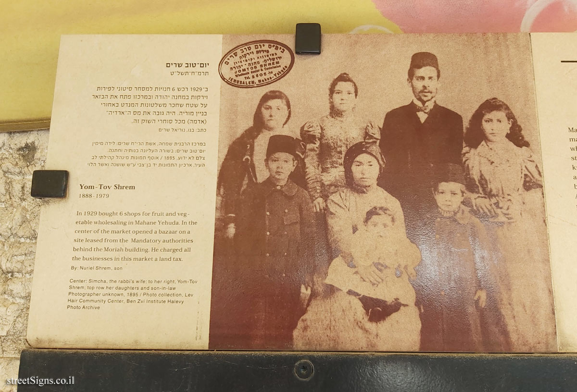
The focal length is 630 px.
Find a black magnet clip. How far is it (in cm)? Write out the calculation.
Position in the image: (49, 183)
Opposite edges: (31, 186), (67, 180)
Size in pixels = √((67 − 31)² + (186 − 180)²) = 36 px
Physical size ≈ 3.3 cm
Depth = focal length × physical size ÷ size in pixels = 630 × 3.3 ÷ 36 = 57.8 cm
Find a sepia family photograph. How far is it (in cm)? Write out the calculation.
Position in the image: (384, 201)
Opposite edges: (214, 256), (537, 152)
Size in pixels = √((537 − 214)² + (256 − 152)²) = 339 px
Physical size ≈ 30.4 cm
Depth = focal length × physical size ÷ size in pixels = 630 × 30.4 ÷ 339 = 56.5 cm
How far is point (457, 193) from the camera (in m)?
0.565
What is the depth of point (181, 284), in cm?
55.3
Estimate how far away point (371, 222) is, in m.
0.562
